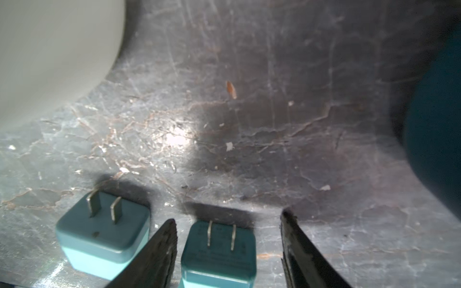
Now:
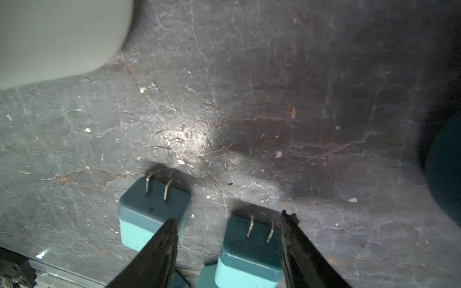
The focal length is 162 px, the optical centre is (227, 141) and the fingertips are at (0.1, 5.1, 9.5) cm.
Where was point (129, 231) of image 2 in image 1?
[79, 257]
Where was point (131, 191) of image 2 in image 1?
[71, 213]
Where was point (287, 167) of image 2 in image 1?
[242, 160]
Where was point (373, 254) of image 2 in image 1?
[359, 243]
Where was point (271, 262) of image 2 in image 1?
[237, 272]
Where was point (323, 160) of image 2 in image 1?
[282, 146]
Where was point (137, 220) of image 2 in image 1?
[83, 247]
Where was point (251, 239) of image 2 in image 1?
[214, 247]
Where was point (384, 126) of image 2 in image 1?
[347, 93]
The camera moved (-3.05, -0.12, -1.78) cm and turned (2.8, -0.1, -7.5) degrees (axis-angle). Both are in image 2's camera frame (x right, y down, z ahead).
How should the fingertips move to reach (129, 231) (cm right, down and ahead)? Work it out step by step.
Same point in image 1: (79, 257)
Lens distortion: small
With the camera's turn undone = (79, 257) rotated by (-2.8, 0.1, 7.5) degrees = (60, 248)
Shift in x = 60 − 129 = -69 px
Pixels from centre = 60 − 227 = -167 px
Depth = (focal length × move right − pixels from centre × move ahead) ÷ shift = (162 × (-3.05) − (-167) × (-1.78)) ÷ (-69) = (-494.1 − 297.26) ÷ (-69) = -791.36 ÷ (-69) = 11.5 cm
Right of the camera ≈ -7.0 cm
Down from the camera ≈ 6.0 cm
Offset = (right, down, depth) − fingertips = (-7.0, 6.0, 11.5) − (0.1, 5.1, 9.5) = (-7.1, 0.9, 2.0) cm
Between the fingers? no
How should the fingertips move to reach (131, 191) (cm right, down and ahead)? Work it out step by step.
Same point in image 1: (71, 213)
Lens distortion: small
With the camera's turn undone = (71, 213) rotated by (-2.8, 0.1, 7.5) degrees = (60, 201)
Shift in x = 60 − 131 = -71 px
Pixels from centre = 60 − 227 = -167 px
Depth = (focal length × move right − pixels from centre × move ahead) ÷ shift = (162 × (-3.05) − (-167) × (-1.78)) ÷ (-71) = (-494.1 − 297.26) ÷ (-71) = -791.36 ÷ (-71) = 11.1 cm
Right of the camera ≈ -6.6 cm
Down from the camera ≈ 3.2 cm
Offset = (right, down, depth) − fingertips = (-6.6, 3.2, 11.1) − (0.1, 5.1, 9.5) = (-6.7, -1.9, 1.6) cm
Between the fingers? no
